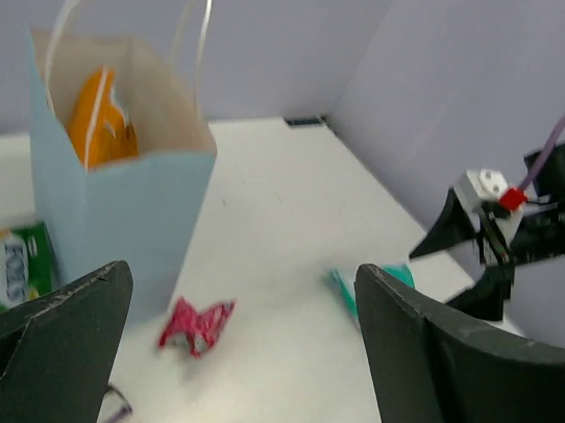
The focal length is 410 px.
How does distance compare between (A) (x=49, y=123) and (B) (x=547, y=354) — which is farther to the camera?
(A) (x=49, y=123)

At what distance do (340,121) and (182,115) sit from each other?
0.704 metres

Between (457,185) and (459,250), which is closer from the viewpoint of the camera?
(457,185)

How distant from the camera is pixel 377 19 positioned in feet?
2.955

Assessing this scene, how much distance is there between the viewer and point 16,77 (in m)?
0.580

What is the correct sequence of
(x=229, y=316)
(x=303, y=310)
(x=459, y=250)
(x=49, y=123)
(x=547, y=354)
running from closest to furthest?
(x=547, y=354)
(x=49, y=123)
(x=229, y=316)
(x=303, y=310)
(x=459, y=250)

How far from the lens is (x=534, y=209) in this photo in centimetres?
48.3

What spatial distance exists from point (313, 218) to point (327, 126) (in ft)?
1.293

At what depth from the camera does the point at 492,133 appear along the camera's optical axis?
785 millimetres

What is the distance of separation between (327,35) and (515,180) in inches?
18.04

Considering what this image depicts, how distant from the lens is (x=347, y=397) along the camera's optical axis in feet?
1.745

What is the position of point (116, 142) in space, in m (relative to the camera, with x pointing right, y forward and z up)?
(-0.158, 0.381, 0.066)

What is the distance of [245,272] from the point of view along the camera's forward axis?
2.012 ft

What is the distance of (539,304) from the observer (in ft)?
2.534

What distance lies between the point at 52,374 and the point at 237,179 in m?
0.671

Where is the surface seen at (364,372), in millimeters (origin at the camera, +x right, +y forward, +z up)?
(114, 569, -225)

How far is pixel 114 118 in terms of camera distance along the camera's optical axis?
380 millimetres

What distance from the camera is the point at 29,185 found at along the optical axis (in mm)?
574

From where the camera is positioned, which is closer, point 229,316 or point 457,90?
point 229,316

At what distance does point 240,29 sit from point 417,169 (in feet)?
1.540

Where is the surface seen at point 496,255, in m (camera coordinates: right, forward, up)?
(0.223, 0.438, -0.047)

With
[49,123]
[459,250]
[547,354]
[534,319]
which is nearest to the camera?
[547,354]

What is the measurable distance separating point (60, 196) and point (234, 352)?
0.933ft
